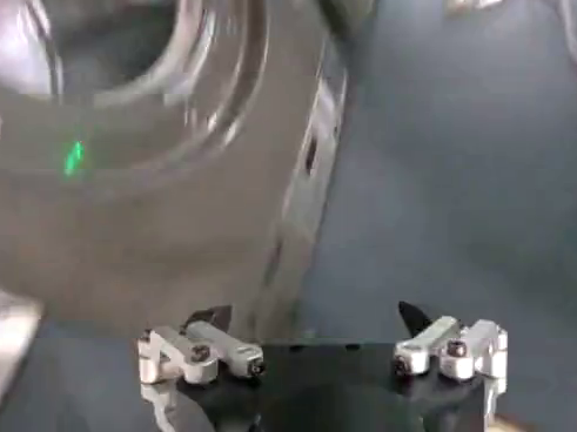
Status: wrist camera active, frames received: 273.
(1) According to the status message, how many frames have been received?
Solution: The status message reports that 273 frames have been received.
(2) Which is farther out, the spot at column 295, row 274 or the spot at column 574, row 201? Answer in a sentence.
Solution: Depth comparison of the spot at column 295, row 274 and the spot at column 574, row 201: the farther is the spot at column 295, row 274.
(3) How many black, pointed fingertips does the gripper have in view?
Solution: There are two black, pointed fingertips in view.
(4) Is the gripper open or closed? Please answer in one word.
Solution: Open
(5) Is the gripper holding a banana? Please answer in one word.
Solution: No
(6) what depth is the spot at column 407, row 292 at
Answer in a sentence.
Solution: From the viewpoint of this photo, the spot at column 407, row 292 is 56.2 centimeters away.
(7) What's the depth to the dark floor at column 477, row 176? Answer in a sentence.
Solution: The picture puts the dark floor at column 477, row 176 at a depth of 58.7 centimeters.
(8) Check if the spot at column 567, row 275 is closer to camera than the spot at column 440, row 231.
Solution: Yes.
